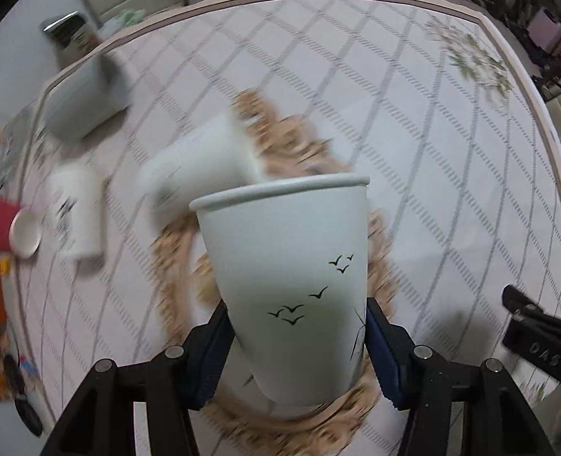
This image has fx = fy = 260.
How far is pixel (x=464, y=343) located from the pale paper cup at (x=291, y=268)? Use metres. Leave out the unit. 0.239
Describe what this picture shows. A black gripper holds a white tapered cup with small dark bird-like marks above a patterned tablecloth, with other blurry objects around it.
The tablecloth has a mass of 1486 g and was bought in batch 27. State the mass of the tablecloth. 1486 g
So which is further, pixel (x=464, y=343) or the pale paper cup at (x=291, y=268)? pixel (x=464, y=343)
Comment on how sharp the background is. Blurry and out of focus
